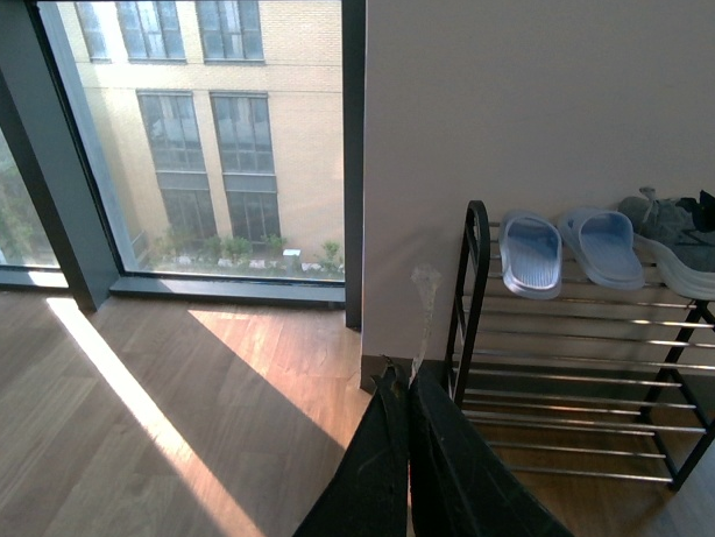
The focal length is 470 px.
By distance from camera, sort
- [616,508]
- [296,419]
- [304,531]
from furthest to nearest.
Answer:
1. [296,419]
2. [616,508]
3. [304,531]

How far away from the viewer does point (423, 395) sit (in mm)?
88

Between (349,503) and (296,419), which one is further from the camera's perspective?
(296,419)

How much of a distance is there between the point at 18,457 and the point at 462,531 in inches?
49.26

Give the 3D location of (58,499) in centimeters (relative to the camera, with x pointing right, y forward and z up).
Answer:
(-59.1, 90.6, -45.6)

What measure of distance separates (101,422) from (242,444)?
349mm

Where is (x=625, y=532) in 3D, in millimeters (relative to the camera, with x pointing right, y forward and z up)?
(483, 813, -476)

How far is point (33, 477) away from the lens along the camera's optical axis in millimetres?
950

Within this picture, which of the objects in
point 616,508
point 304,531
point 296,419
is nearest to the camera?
point 304,531

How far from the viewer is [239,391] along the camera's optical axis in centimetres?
113.9

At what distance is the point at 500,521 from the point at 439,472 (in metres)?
0.013

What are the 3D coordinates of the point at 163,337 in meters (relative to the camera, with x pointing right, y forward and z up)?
(-0.558, 1.335, -0.198)

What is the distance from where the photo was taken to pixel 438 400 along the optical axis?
3.29 inches

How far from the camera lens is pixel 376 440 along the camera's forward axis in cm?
7.4

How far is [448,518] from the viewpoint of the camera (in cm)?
6.4

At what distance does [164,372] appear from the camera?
1.207 m

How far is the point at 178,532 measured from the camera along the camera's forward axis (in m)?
0.840

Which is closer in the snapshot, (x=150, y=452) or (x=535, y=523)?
(x=535, y=523)

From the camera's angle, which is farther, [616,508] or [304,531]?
[616,508]

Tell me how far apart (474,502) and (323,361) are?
119.8 centimetres

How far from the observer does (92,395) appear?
1137 mm
